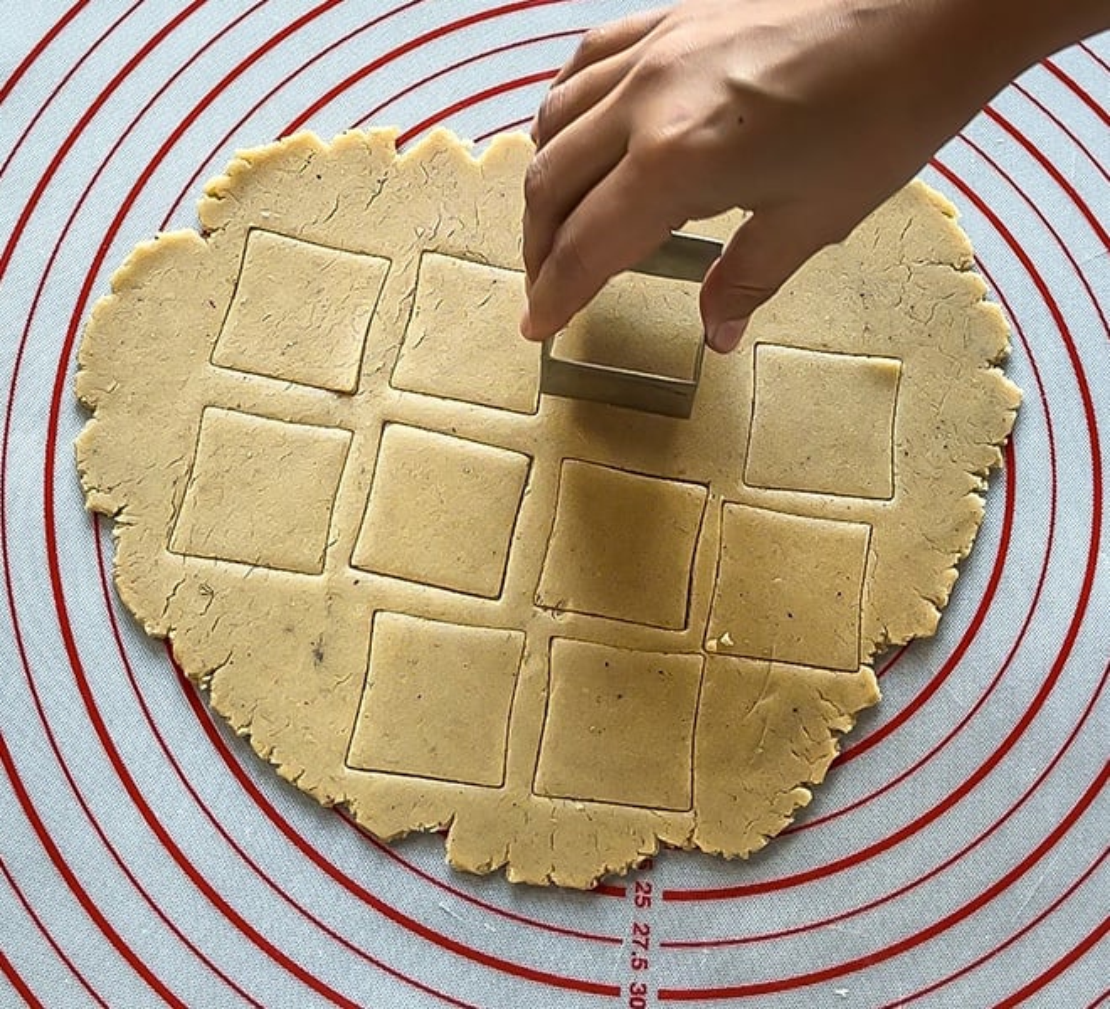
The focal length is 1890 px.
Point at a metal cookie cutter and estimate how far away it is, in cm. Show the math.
Position in the image: (628, 380)
Endpoints: (599, 402), (713, 239)
Size in the image = sqrt((713 - 599)^2 + (402 - 239)^2) = 199 px
True size: about 4.8 cm
Depth = focal length * true size / size in the image = 1890 * 4.8 / 199 = 45.6 cm
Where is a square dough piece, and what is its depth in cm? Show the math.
Position in the image: (261, 491)
Endpoints: (170, 544), (350, 438)
Size in the image = sqrt((350 - 170)^2 + (544 - 438)^2) = 209 px
True size: about 5.1 cm
Depth = focal length * true size / size in the image = 1890 * 5.1 / 209 = 46.1 cm
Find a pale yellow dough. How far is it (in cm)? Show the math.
Position in the image: (522, 508)
Endpoints: (84, 434), (952, 569)
Size in the image = sqrt((952 - 84)^2 + (569 - 434)^2) = 878 px
True size: about 21.6 cm
Depth = focal length * true size / size in the image = 1890 * 21.6 / 878 = 46.5 cm
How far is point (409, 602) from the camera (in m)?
0.461
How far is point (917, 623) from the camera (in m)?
0.468
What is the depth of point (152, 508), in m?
0.464
